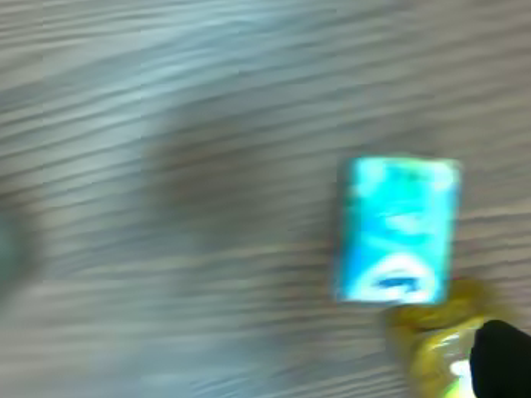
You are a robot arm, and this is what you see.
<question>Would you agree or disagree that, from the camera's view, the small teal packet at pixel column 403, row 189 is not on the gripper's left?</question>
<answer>agree</answer>
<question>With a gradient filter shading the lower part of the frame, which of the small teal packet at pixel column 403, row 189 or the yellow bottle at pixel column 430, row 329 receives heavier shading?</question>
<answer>the yellow bottle</answer>
